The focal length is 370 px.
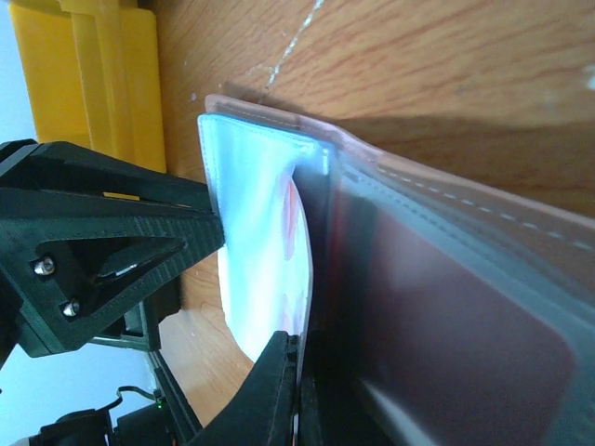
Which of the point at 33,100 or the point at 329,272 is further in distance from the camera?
the point at 33,100

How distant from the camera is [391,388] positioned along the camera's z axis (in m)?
0.085

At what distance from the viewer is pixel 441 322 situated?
2.73 inches

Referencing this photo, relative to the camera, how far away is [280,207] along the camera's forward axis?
4.42 inches

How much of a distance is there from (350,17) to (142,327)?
0.258 metres

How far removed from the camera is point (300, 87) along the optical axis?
0.102m

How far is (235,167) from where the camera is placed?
130mm

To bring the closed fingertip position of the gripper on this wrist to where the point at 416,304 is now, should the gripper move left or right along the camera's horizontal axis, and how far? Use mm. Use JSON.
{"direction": "right", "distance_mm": 23}

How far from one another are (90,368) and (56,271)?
0.691 meters

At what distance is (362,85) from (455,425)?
74 millimetres

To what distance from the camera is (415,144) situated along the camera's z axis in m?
0.072

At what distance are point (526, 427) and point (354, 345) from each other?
4.3 centimetres

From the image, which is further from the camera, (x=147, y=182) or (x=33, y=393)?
(x=33, y=393)

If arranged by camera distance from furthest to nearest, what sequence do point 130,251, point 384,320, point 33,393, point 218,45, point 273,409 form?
point 33,393 > point 130,251 > point 218,45 > point 384,320 > point 273,409

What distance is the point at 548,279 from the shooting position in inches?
2.07

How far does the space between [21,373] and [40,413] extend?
8.5 centimetres

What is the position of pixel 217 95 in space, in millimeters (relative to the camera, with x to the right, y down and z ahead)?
(-34, -53, 153)

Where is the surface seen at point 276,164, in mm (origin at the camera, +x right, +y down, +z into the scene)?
(-6, -17, 109)

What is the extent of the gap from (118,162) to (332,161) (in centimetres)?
11.4

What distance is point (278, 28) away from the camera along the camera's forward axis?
0.350 feet

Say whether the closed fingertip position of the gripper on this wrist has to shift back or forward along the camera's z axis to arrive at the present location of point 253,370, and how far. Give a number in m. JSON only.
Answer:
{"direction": "back", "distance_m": 0.026}

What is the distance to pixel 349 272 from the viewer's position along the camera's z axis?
0.092 metres

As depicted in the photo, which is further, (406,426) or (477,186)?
(406,426)

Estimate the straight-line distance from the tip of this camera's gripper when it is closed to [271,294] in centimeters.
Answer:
3.4

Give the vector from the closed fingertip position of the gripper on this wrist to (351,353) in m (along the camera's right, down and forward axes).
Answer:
(0.013, 0.003, 0.001)

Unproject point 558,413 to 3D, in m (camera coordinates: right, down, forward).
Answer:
(0.039, 0.029, 0.054)

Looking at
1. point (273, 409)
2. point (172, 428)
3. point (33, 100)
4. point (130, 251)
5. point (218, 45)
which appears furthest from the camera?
point (172, 428)
